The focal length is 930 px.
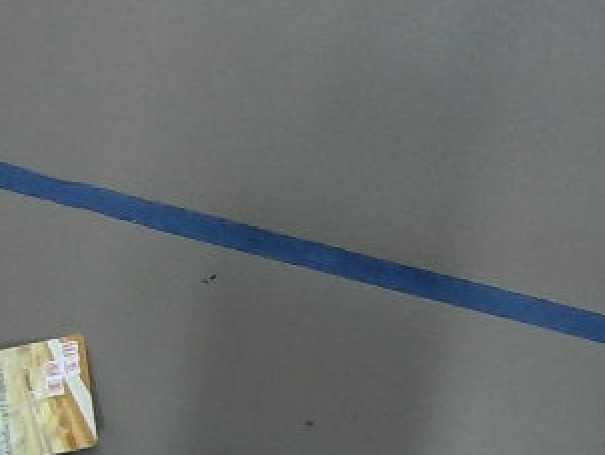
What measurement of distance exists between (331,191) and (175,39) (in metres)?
0.083

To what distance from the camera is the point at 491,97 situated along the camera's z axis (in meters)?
0.332

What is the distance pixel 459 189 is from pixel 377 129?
0.037 metres

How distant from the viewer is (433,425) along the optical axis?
33.2 cm

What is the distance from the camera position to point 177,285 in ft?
1.150

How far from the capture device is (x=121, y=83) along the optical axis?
14.07 inches

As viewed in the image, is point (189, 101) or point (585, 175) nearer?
point (585, 175)

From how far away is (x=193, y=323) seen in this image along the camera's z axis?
34.9 centimetres

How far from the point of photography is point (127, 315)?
35.4 cm

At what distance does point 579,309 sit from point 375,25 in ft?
0.419

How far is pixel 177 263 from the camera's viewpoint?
35.1cm

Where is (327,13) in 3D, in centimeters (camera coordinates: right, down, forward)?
(0.9, -8.0, 34.4)

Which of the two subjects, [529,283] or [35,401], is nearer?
[529,283]

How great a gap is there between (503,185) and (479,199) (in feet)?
0.033

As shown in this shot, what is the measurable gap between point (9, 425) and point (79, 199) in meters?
0.087

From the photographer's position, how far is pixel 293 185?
0.344 metres

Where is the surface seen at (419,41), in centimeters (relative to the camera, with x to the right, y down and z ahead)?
(4.3, -6.8, 33.8)

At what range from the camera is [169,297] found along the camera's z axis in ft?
1.152

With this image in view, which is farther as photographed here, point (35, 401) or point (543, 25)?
point (35, 401)

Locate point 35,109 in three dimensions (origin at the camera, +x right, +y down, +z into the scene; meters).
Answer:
(-0.102, -0.045, 0.363)

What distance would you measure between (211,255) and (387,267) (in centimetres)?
6.6
